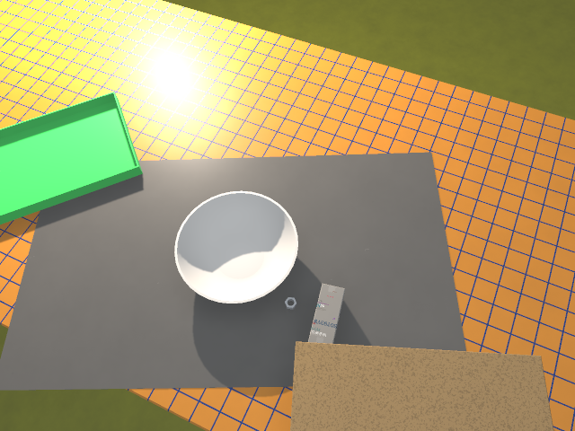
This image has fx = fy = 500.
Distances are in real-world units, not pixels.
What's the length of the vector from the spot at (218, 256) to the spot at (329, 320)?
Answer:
17.2 cm
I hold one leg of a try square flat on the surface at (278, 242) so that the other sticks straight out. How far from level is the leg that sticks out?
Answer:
51°
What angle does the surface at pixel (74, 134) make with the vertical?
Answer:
90°
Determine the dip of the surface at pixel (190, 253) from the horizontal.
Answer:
49°
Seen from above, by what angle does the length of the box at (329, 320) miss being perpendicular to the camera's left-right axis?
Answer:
19°
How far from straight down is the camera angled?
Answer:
29°
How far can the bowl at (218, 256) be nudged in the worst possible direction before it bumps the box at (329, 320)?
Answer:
4.0 cm
